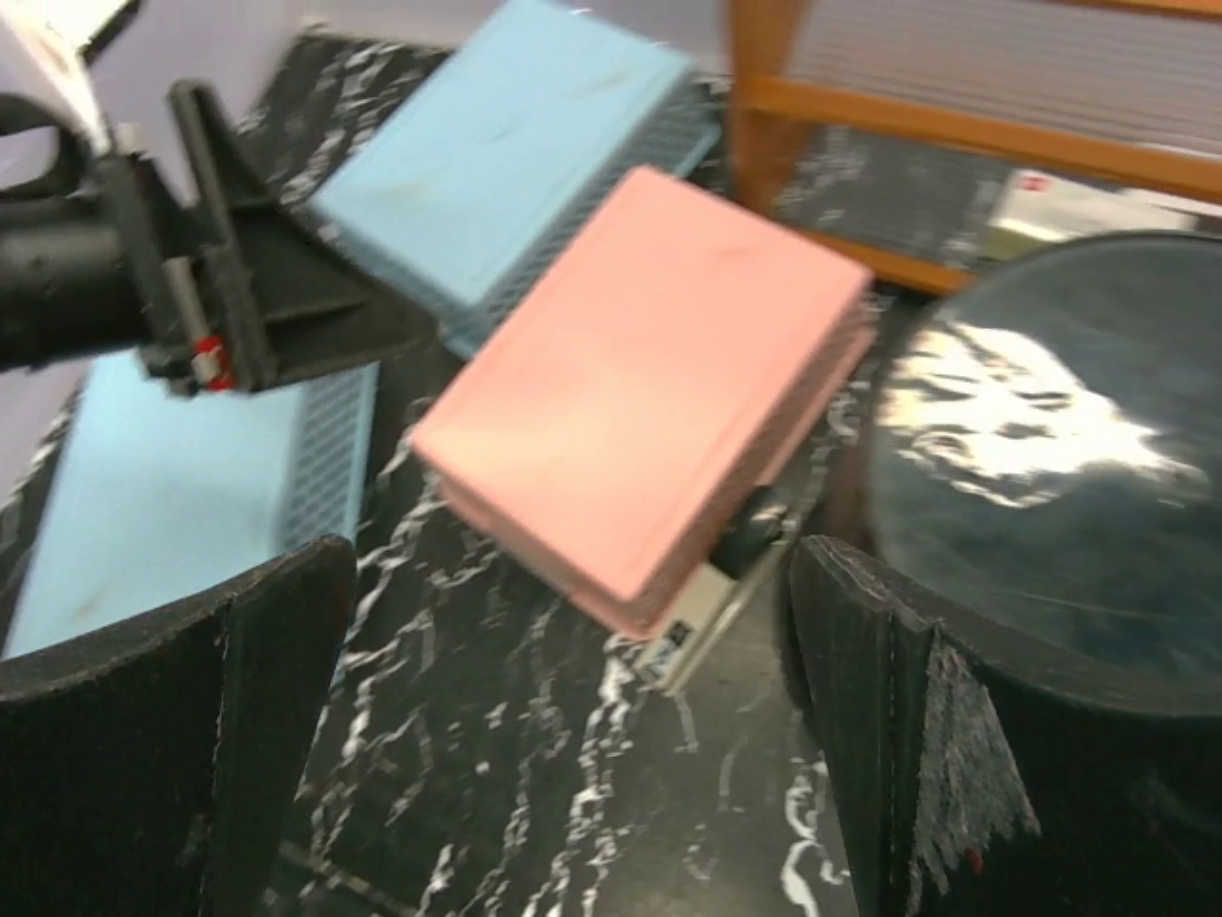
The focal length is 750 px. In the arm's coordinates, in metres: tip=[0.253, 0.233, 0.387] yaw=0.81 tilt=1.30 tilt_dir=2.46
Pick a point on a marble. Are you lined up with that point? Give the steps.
Marble: at (499, 768)
Going straight down, the gripper lands at: (725, 713)
Error right in the image: about -0.151 m
Error up in the image: about -0.032 m
Image right, in the arm's axes = (cos(yaw), sin(yaw)) = (cos(0.81), sin(0.81)) = (0.689, 0.724)
Image up, in the arm's axes = (-sin(yaw), cos(yaw)) = (-0.724, 0.689)
Move = error right * image right + error up * image up = -0.151 * (0.689, 0.724) + (-0.032) * (-0.724, 0.689) = (-0.081, -0.131) m
Goal = tip + move = (0.253, 0.233) + (-0.081, -0.131) = (0.172, 0.102) m
Distance to move = sqrt((-0.081)^2 + (-0.131)^2) = 0.154 m
Lined up (within 0.02 m)? 0.154 >= 0.02, so no
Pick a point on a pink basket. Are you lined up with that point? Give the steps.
Pink basket: at (663, 371)
Going straight down, the gripper lands at: (725, 713)
Error right in the image: about -0.019 m
Error up in the image: about 0.203 m
Image right, in the arm's axes = (cos(yaw), sin(yaw)) = (cos(0.81), sin(0.81)) = (0.689, 0.724)
Image up, in the arm's axes = (-sin(yaw), cos(yaw)) = (-0.724, 0.689)
Move = error right * image right + error up * image up = -0.019 * (0.689, 0.724) + 0.203 * (-0.724, 0.689) = (-0.160, 0.126) m
Goal = tip + move = (0.253, 0.233) + (-0.160, 0.126) = (0.093, 0.359) m
Distance to move = sqrt((-0.160)^2 + 0.126^2) = 0.204 m
Lined up (within 0.02 m)? 0.204 >= 0.02, so no
